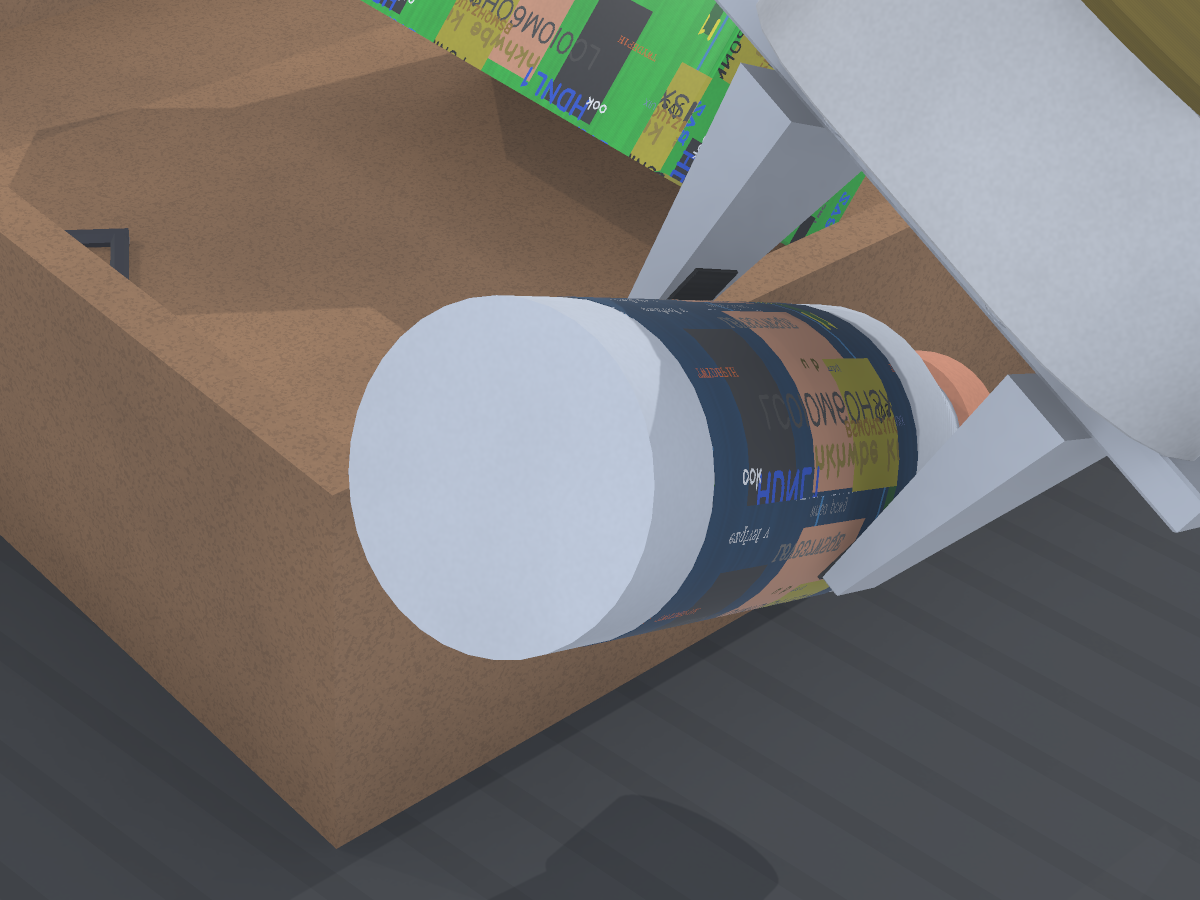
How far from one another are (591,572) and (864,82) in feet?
0.24

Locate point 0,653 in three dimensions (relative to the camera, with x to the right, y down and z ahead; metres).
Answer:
(-0.110, 0.037, 0.425)

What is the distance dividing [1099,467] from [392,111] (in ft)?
0.69

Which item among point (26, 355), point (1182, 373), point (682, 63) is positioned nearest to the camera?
point (1182, 373)

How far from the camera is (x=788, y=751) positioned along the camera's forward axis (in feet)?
1.37

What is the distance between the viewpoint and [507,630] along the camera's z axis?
0.929ft

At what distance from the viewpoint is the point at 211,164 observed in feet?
1.86

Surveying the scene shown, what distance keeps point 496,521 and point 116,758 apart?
0.485 ft

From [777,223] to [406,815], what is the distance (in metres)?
0.13

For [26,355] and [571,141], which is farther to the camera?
[571,141]

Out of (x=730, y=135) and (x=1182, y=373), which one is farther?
(x=730, y=135)

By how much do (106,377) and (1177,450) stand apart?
18.2 centimetres

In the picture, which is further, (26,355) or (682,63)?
(682,63)

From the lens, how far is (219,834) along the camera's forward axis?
1.285 feet

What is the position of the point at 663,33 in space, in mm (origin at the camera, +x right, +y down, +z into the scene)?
(14, -89, 495)

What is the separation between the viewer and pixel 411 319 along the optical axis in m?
0.52

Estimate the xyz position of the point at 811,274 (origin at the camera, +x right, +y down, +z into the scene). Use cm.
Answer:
(3.7, -3.1, 40.6)

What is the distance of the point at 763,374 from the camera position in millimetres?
304

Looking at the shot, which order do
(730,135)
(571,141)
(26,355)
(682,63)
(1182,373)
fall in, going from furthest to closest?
(571,141) > (682,63) > (26,355) > (730,135) > (1182,373)

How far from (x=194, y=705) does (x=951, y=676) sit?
14.0cm

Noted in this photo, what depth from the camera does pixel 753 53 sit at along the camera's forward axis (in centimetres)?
49.2

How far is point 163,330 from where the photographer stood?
37.9cm

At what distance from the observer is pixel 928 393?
0.35m
